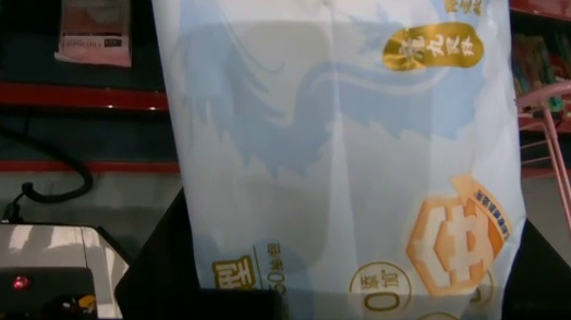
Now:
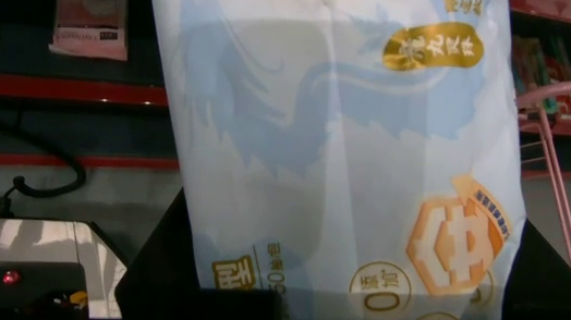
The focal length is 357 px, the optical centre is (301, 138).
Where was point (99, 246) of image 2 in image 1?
[107, 250]
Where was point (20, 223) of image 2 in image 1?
[30, 229]
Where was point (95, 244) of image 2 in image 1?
[103, 248]
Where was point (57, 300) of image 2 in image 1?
[66, 305]
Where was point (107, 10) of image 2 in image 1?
[111, 17]
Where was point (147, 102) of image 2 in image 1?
[152, 108]
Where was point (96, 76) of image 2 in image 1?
[101, 83]
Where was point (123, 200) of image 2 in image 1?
[130, 205]
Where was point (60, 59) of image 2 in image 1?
[65, 67]
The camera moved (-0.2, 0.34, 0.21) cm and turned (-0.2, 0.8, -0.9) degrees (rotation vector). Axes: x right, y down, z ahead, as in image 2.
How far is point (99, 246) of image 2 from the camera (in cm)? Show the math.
Match in image 1: (107, 250)
Lens distortion: small
Without the rotation = (107, 250) rotated by (0.2, -0.8, 0.9) degrees = (99, 246)
Parallax in x = 99 − 99 = 0 px, too small to triangulate
Estimated depth ≈ 81.3 cm
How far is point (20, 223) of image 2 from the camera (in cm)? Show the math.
Match in image 1: (30, 229)
Lens distortion: small
Without the rotation = (30, 229) rotated by (0.2, -0.8, 0.9) degrees = (21, 224)
Parallax in x = 21 − 20 = 1 px, too small to triangulate
Estimated depth ≈ 84.0 cm
